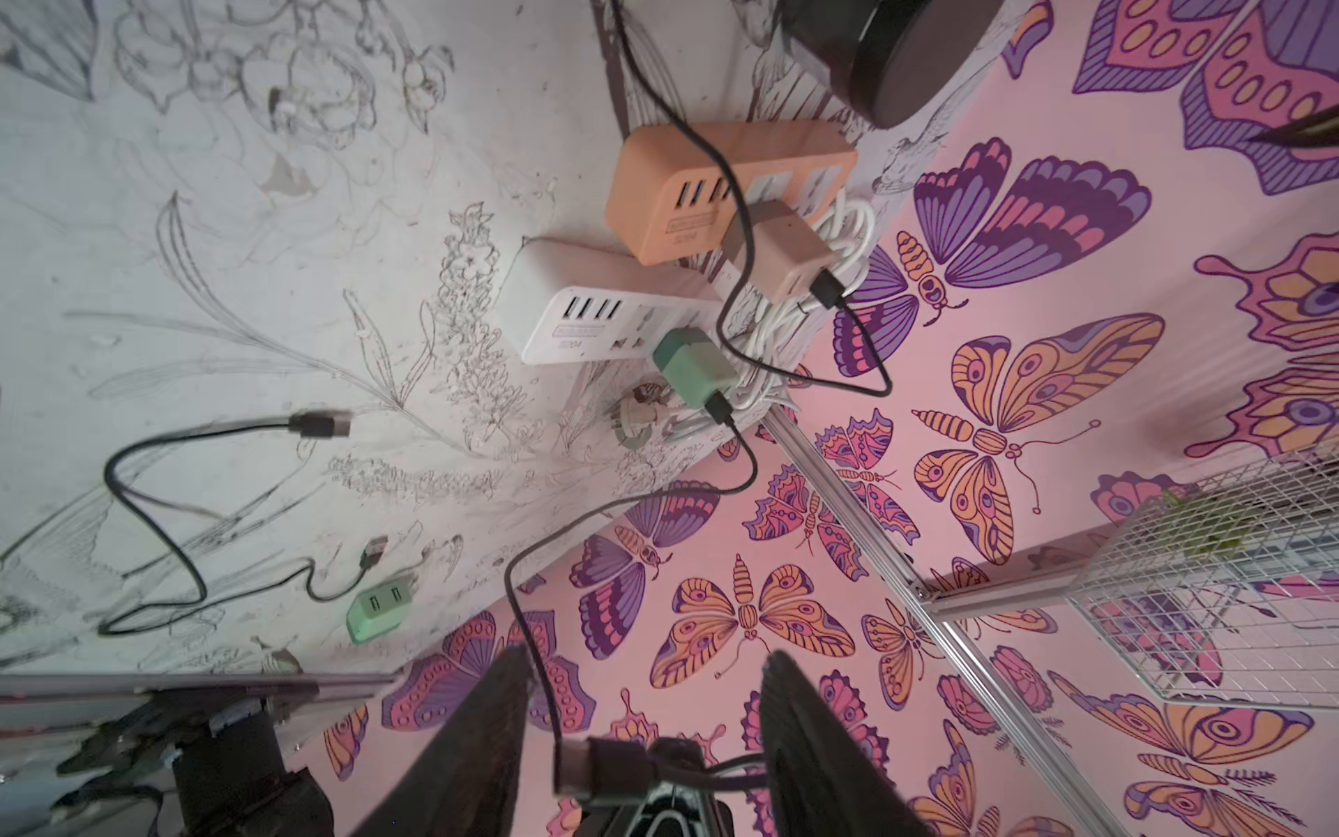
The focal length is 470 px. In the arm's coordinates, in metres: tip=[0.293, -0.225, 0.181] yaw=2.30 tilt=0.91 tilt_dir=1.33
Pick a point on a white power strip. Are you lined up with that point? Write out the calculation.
White power strip: pixel (580, 319)
Where the gripper would land if it went straight down: (334, 155)
Offset right in the image ≈ 0.055 m
Offset up in the image ≈ -0.095 m
Image right, in the arm's axes = (cos(yaw), sin(yaw)) = (cos(2.30), sin(2.30)) = (-0.666, 0.746)
Image up, in the arm's axes = (-sin(yaw), cos(yaw)) = (-0.746, -0.666)
Move = offset right × image right + offset up × image up = 0.055 × (-0.666, 0.746) + (-0.095) × (-0.746, -0.666) = (0.034, 0.104) m
Target = tip + move = (0.293, -0.225) + (0.034, 0.104) = (0.327, -0.121) m
Distance to move = √(0.034² + 0.104²) = 0.109 m
Lined up (within 0.02 m)? 0.109 ≥ 0.02, so no
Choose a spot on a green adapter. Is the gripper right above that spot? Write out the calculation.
Green adapter: pixel (692, 367)
Where the gripper would land if it went straight down: (334, 155)
Offset right in the image ≈ 0.110 m
Offset up in the image ≈ -0.159 m
Image right, in the arm's axes = (cos(yaw), sin(yaw)) = (cos(2.30), sin(2.30)) = (-0.666, 0.746)
Image up, in the arm's axes = (-sin(yaw), cos(yaw)) = (-0.746, -0.666)
Move = offset right × image right + offset up × image up = 0.110 × (-0.666, 0.746) + (-0.159) × (-0.746, -0.666) = (0.045, 0.188) m
Target = tip + move = (0.293, -0.225) + (0.045, 0.188) = (0.338, -0.037) m
Distance to move = √(0.045² + 0.188²) = 0.193 m
Lined up (within 0.02 m)? 0.193 ≥ 0.02, so no
